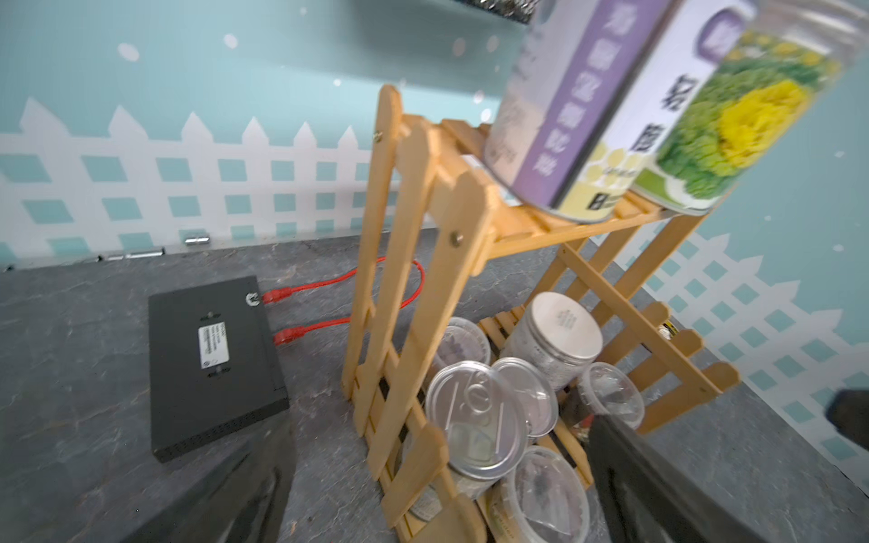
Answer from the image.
What's the overall length of the black box? In inches, please. I'd say 6.2 inches.
whats closer to the camera the white-lidded silver canister at [472, 404] or the white-lidded jar at [556, 338] The white-lidded silver canister is nearer.
